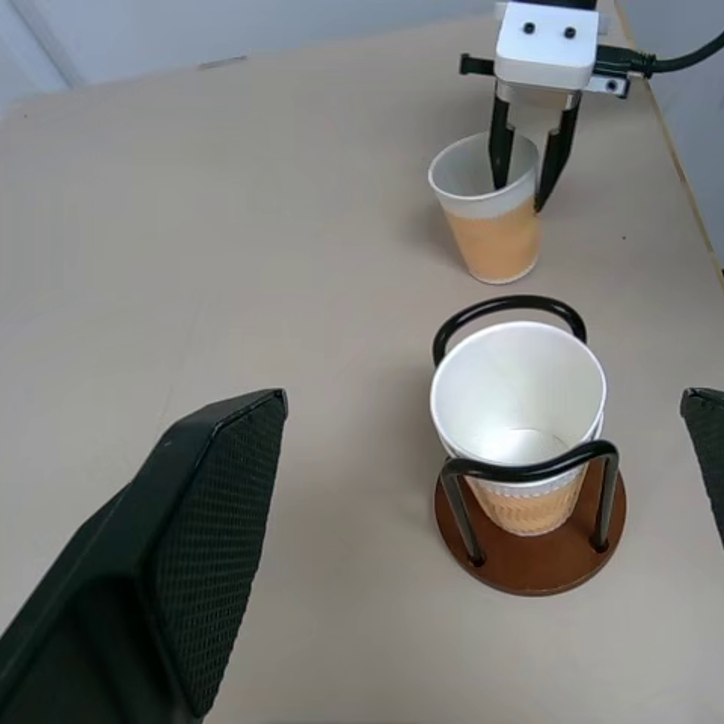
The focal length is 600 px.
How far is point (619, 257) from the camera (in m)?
0.427
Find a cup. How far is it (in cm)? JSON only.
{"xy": [492, 222], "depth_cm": 38.1}
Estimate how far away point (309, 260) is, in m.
0.482
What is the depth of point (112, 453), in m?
0.407
